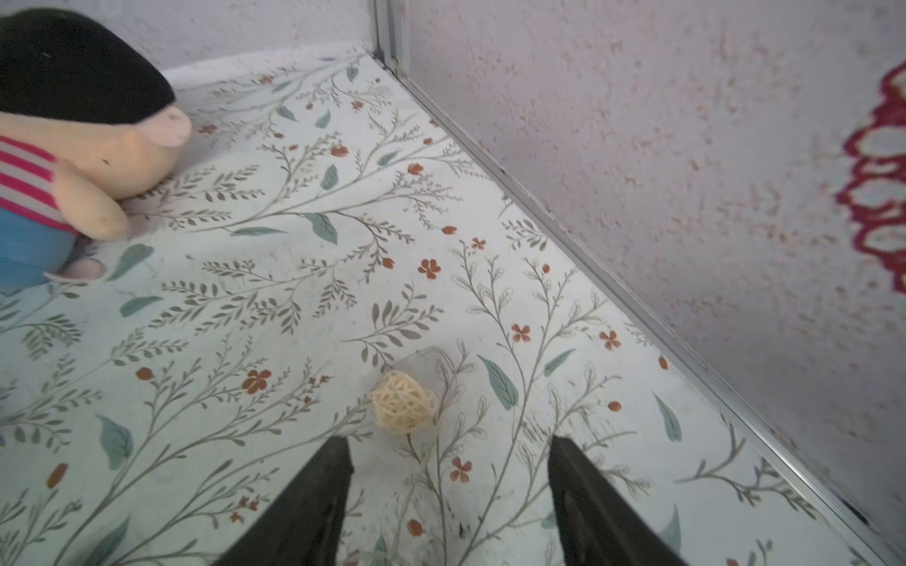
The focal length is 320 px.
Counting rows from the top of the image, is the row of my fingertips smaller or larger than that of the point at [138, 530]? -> Smaller.
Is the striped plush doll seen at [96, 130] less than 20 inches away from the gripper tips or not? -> Yes.
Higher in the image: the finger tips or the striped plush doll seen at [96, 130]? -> The striped plush doll seen at [96, 130].
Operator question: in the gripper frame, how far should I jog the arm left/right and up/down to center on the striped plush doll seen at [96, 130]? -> Left by 8.7 inches and up by 3.0 inches.
